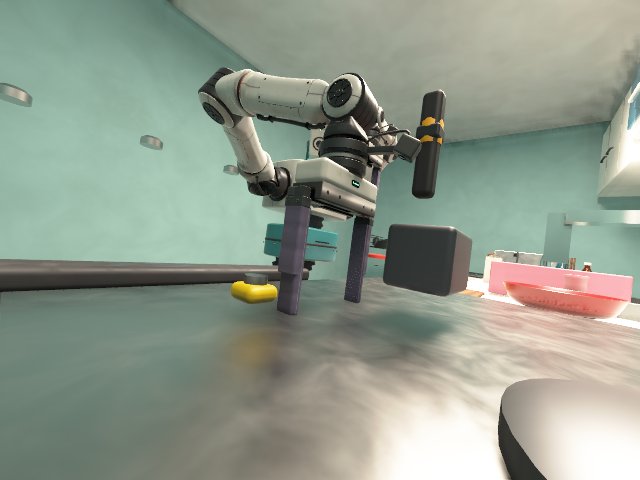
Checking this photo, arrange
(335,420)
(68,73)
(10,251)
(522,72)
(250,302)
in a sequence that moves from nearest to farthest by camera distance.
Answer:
(335,420)
(250,302)
(10,251)
(68,73)
(522,72)

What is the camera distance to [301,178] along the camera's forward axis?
0.981 feet

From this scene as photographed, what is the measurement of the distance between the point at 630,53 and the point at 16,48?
170.60 inches

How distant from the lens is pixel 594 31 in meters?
1.895

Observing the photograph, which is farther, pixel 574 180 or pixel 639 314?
pixel 574 180

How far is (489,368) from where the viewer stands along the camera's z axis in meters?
0.204

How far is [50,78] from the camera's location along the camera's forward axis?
164.9 centimetres

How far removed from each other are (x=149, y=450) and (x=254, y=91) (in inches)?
17.73

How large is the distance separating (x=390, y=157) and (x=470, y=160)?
341.8 centimetres

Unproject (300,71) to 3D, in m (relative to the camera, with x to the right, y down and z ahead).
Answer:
(-0.211, -1.821, 2.765)

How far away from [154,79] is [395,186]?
3583mm

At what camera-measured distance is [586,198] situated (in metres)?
2.970

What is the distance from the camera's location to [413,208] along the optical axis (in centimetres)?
421.9

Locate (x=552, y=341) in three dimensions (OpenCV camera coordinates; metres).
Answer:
(0.283, 0.124, 0.312)

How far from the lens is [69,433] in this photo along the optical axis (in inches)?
3.68

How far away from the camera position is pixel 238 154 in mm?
658

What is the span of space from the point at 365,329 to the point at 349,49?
281.9cm

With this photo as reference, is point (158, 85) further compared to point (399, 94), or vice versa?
point (399, 94)

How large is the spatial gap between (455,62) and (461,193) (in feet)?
6.286

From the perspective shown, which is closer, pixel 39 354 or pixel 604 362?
pixel 39 354

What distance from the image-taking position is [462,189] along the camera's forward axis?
3.791 meters

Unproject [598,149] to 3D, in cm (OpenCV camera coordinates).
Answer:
(320.8, -104.2, 294.7)

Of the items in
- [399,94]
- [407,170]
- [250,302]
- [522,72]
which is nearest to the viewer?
[250,302]
